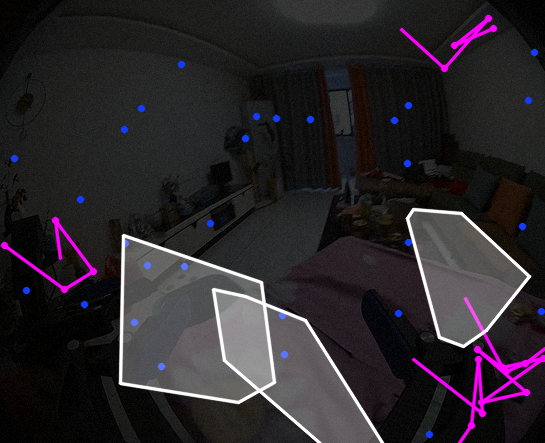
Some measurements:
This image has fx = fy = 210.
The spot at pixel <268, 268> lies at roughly 171 centimeters from the camera.
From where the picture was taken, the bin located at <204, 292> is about 48 centimeters away.
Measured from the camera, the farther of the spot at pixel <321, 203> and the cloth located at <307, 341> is the spot at pixel <321, 203>.
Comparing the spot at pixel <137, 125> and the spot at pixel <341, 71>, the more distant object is the spot at pixel <341, 71>.
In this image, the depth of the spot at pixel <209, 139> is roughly 275 centimeters.
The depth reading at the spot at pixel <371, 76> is 273 centimeters.
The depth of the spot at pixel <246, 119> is 335 centimeters.
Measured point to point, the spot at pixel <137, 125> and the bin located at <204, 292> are 203 centimeters apart.
